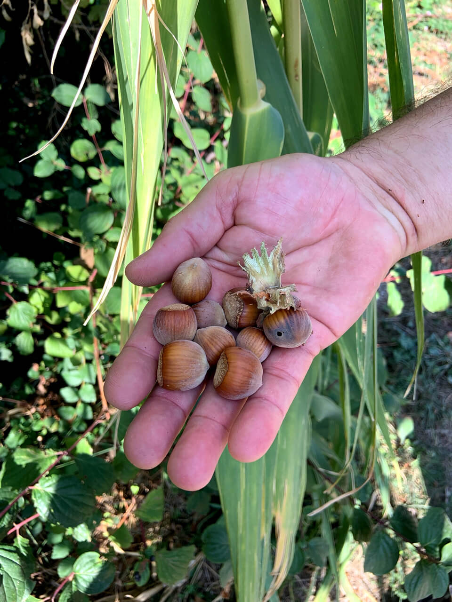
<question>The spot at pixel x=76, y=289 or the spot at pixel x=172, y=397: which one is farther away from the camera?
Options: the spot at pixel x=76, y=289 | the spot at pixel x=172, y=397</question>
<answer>the spot at pixel x=76, y=289</answer>
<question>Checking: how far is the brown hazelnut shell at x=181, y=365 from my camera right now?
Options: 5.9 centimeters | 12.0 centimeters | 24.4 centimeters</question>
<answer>24.4 centimeters</answer>
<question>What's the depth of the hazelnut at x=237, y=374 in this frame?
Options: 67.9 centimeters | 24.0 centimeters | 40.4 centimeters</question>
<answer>24.0 centimeters</answer>
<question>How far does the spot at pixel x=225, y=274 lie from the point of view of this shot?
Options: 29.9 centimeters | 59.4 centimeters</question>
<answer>29.9 centimeters</answer>
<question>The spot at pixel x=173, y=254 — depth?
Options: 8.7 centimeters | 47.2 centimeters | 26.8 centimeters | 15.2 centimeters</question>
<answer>26.8 centimeters</answer>
